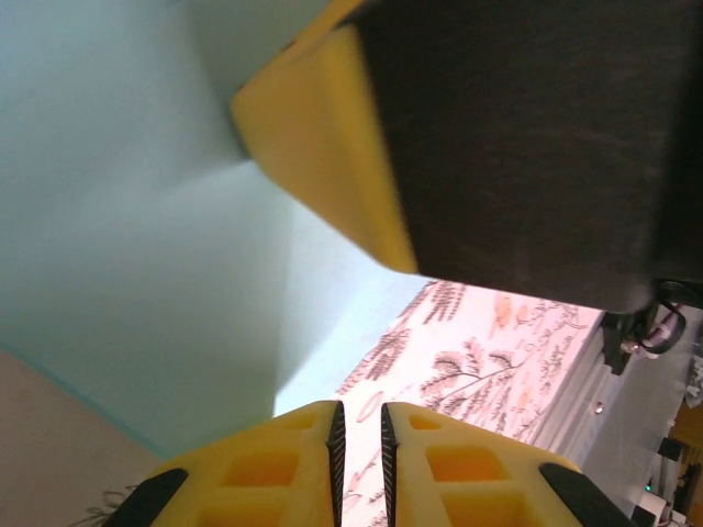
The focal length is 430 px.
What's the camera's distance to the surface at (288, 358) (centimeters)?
10.2 cm.
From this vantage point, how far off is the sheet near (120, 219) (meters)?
0.070 m.
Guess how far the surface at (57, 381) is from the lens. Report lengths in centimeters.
6.9 cm.
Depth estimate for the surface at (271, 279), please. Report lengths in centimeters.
9.4 cm.
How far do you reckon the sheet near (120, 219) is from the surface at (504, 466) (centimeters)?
7.2 cm.
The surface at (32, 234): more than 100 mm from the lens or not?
No.
